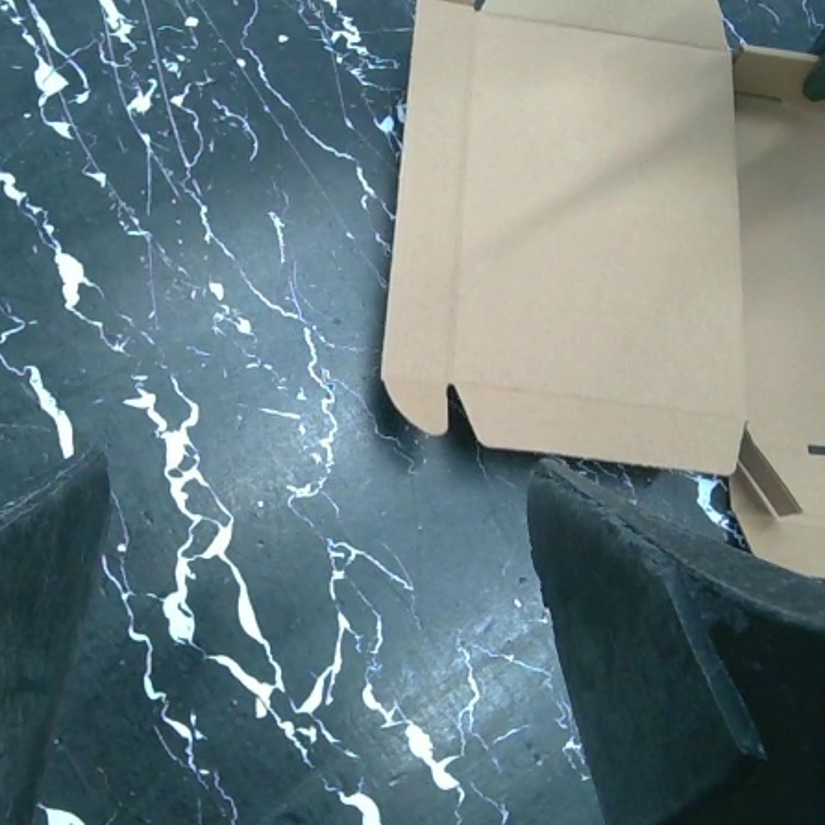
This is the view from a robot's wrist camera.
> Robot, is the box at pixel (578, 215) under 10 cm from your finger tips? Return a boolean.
False
